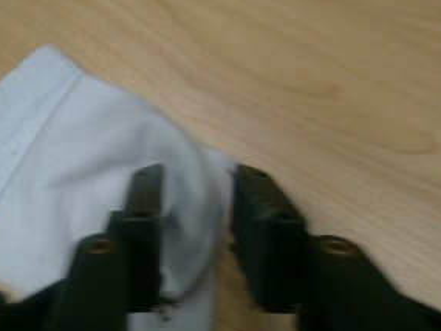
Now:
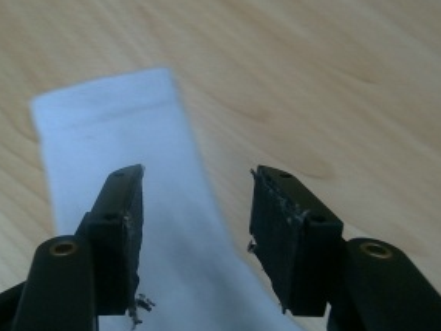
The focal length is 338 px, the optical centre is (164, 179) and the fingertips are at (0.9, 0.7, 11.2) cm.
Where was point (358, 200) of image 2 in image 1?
out of view
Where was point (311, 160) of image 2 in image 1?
[404, 132]
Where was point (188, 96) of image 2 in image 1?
[235, 86]
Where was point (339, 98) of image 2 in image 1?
[419, 50]
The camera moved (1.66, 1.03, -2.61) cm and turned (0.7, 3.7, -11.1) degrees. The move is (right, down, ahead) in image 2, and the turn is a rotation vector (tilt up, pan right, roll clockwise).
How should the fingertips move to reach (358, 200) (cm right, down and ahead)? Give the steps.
In image 1: out of view, so can't triangulate
Estimated depth ≈ 16.0 cm
Right of the camera = (x - centre x) * depth / focal length = (358 - 164) * 16.0 / 338 = 9.2 cm
Down from the camera = (y - centre y) * depth / focal length = (200 - 179) * 16.0 / 338 = 1.0 cm
From the fingertips = (right, down, depth) - fingertips = (9.2, 1.0, 16.0) - (0.9, 0.7, 11.2) = (8.3, 0.3, 4.8) cm
Is that point where the fingertips would close? no
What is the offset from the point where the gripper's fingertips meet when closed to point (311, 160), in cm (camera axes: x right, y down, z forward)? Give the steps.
In image 1: (404, 132)
Lens distortion: small
Corrected for the turn = (404, 132) rotated by (-0.7, -3.7, 11.1) degrees = (376, 181)
Disparity in x = 376 - 311 = 65 px
Pixels from centre = 376 - 164 = 212 px
Depth = (focal length * move right - pixels from centre * move ahead) / disparity = (338 * 1.66 - 212 * (-2.61)) / 65 = (561.08 - (-553.32)) / 65 = 1114.4 / 65 = 17.1 cm
Right of the camera = (x - centre x) * depth / focal length = (311 - 164) * 17.1 / 338 = 7.4 cm
Down from the camera = (y - centre y) * depth / focal length = (160 - 179) * 17.1 / 338 = -1.0 cm
From the fingertips = (right, down, depth) - fingertips = (7.4, -1.0, 17.1) - (0.9, 0.7, 11.2) = (6.5, -1.7, 5.9) cm
Is that point where the fingertips would close? no
